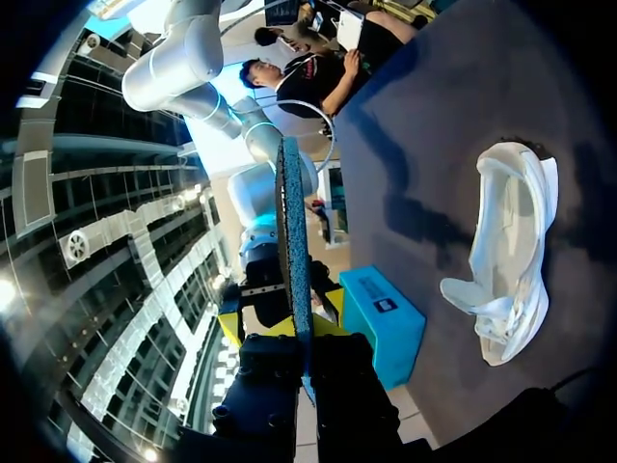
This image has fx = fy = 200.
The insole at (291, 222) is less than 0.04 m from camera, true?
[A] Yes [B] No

[B] No

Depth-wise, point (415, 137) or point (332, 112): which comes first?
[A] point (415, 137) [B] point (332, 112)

[A] point (415, 137)

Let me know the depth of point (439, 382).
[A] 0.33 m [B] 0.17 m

[A] 0.33 m

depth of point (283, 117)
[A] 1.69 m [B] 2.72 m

[A] 1.69 m

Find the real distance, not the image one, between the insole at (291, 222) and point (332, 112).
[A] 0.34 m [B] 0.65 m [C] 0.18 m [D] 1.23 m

[D] 1.23 m

